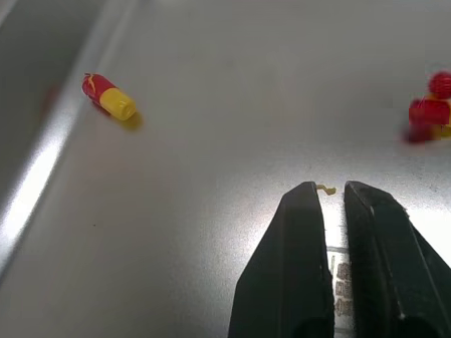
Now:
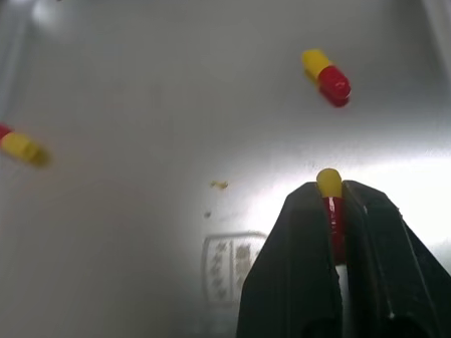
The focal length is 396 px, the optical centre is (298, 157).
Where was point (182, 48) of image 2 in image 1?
[303, 39]
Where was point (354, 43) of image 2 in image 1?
out of view
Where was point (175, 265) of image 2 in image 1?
hidden
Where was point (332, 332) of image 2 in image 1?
on the gripper
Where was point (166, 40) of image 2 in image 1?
[287, 28]
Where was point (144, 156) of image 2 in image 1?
[246, 142]
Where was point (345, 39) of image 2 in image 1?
out of view
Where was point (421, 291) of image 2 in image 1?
on the gripper
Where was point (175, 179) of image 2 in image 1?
[278, 172]
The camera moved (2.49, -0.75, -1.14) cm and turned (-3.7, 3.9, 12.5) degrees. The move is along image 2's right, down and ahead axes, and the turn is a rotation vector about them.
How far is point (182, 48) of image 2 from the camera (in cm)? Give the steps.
Match in image 1: (303, 39)
Lens distortion: small
With the camera's turn undone = (303, 39) rotated by (3.7, -3.9, -12.5) degrees = (247, 15)
Parallax in x = 247 - 182 = 65 px
Pixels from centre = 247 - 298 = -51 px
Depth = (focal length * move right - pixels from centre * move ahead) / parallax = (396 * 2.49 - (-51) * (-1.14)) / 65 = (986.04 - 58.14) / 65 = 927.9 / 65 = 14.3 cm
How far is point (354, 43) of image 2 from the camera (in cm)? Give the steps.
Match in image 1: out of view, so can't triangulate
Estimated depth ~ 13.5 cm
